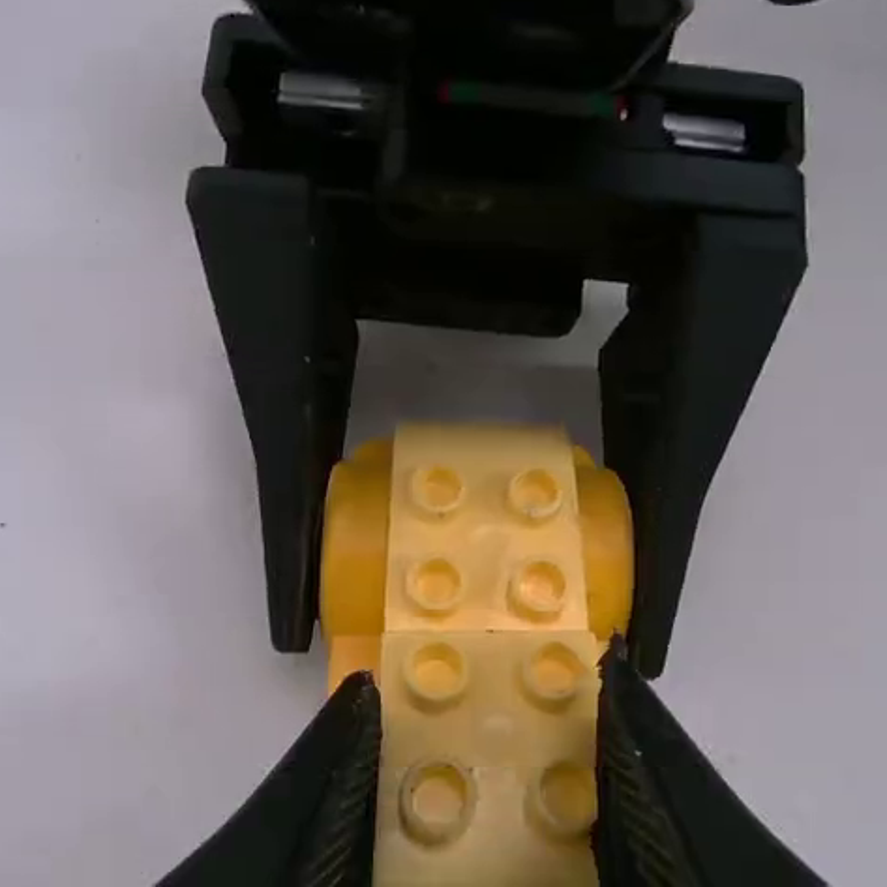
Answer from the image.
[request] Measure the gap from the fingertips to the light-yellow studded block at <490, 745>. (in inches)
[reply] 0.2
